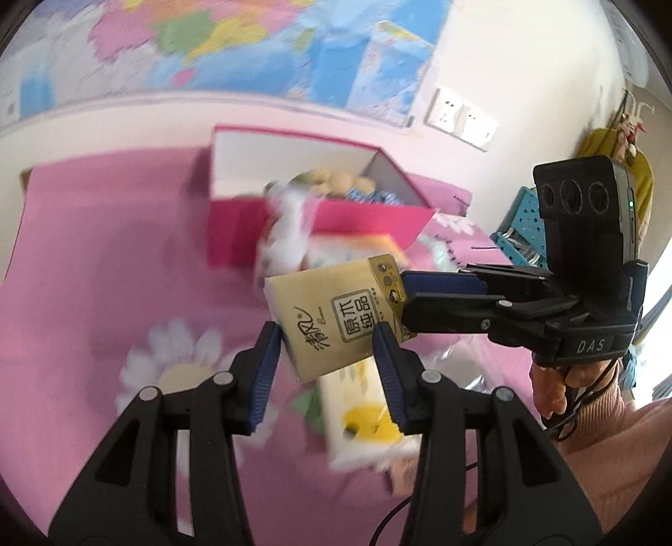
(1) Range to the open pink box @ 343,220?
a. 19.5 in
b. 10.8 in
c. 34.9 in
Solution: b
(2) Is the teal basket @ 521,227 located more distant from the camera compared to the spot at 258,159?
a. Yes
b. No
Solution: a
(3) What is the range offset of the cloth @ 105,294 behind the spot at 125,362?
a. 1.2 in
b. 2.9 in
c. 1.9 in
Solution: a
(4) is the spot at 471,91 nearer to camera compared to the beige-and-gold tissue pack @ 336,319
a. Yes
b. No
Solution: b
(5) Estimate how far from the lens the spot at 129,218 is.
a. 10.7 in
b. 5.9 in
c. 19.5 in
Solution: a
